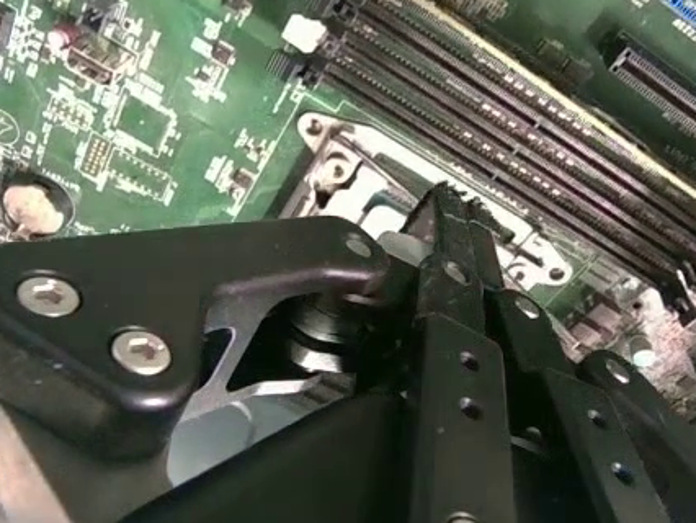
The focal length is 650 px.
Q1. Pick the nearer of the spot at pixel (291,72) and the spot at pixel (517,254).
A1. the spot at pixel (291,72)

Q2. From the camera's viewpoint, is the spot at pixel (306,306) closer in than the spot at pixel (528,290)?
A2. yep

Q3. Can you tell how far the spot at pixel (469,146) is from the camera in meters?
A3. 0.192 m

